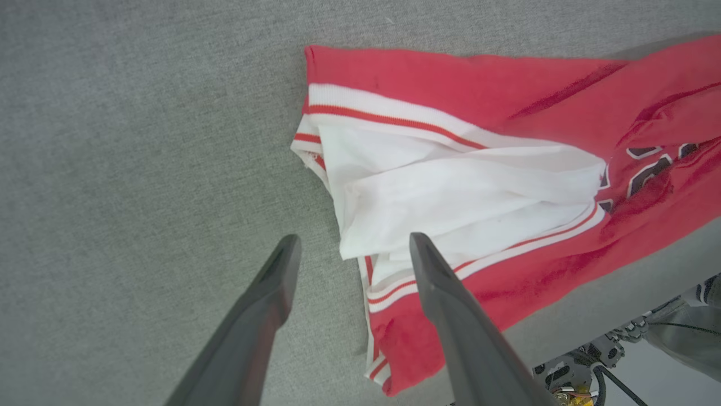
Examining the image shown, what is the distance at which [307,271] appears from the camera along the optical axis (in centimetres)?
17.5

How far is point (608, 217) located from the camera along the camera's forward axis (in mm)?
201

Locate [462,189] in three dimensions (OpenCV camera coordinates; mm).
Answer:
(63, -3, 170)

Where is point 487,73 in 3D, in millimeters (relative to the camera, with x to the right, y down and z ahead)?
(78, -74, 169)

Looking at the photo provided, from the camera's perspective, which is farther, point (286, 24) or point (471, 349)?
point (286, 24)

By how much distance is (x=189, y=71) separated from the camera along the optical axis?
0.505ft

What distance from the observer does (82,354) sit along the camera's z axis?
16.3 centimetres

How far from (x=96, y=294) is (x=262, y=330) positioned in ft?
0.536

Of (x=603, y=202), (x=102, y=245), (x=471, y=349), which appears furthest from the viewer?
(x=603, y=202)

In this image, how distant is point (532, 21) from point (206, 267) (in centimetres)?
26.3

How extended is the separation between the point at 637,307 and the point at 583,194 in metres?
0.165

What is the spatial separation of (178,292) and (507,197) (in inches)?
8.28

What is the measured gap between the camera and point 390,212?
165 millimetres

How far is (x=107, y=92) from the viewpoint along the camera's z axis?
0.490ft

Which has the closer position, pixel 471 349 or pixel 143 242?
pixel 471 349

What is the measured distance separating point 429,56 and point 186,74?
139 millimetres

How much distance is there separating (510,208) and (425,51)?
112 millimetres

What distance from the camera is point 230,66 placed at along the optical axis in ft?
0.513

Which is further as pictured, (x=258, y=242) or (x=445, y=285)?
(x=258, y=242)

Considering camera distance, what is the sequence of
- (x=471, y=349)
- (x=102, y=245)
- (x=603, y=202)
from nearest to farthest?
(x=471, y=349) < (x=102, y=245) < (x=603, y=202)

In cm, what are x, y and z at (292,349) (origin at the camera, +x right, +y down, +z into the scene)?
(-4.5, 10.4, 18.4)

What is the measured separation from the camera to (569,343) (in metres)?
0.232

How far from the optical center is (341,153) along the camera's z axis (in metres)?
0.158
